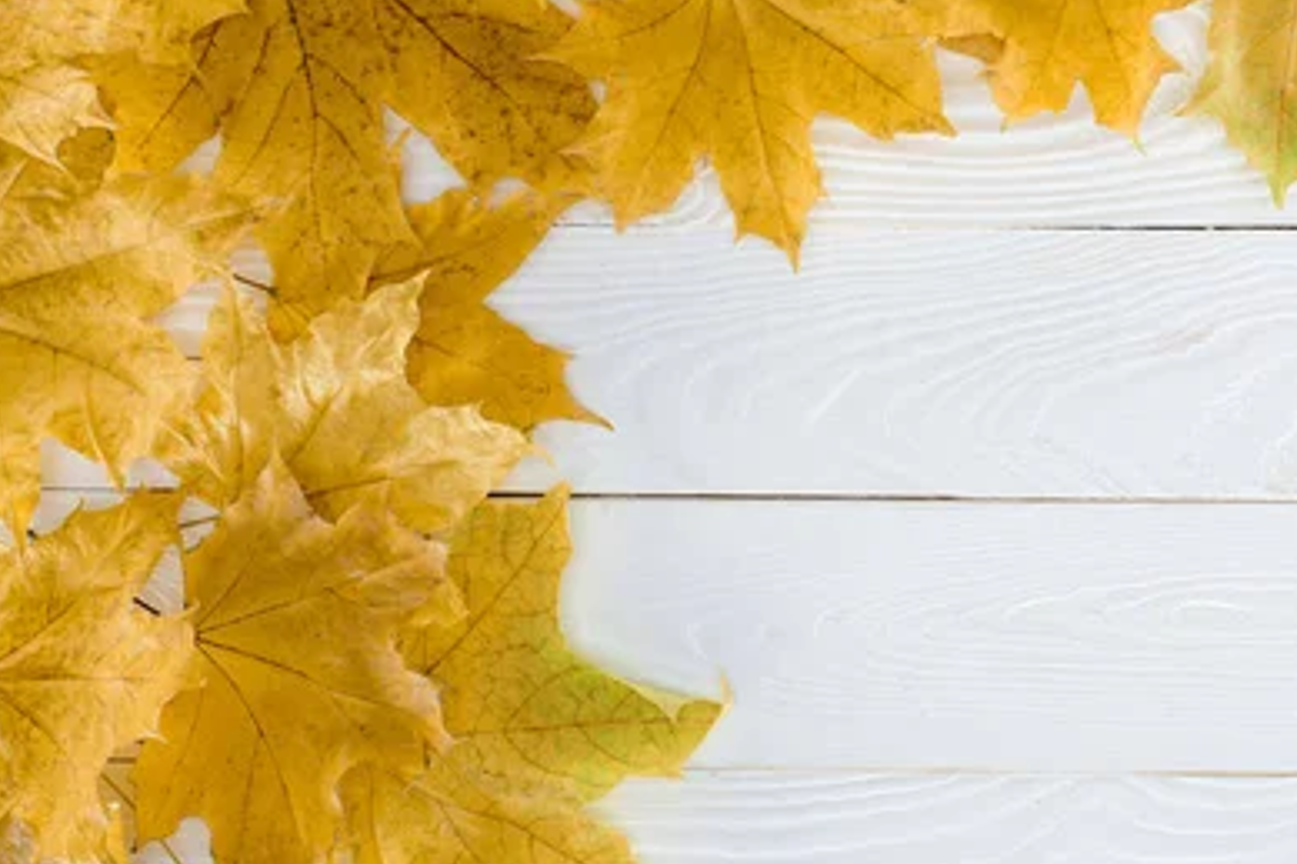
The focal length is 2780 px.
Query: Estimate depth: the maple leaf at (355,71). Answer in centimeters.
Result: 95.9 cm
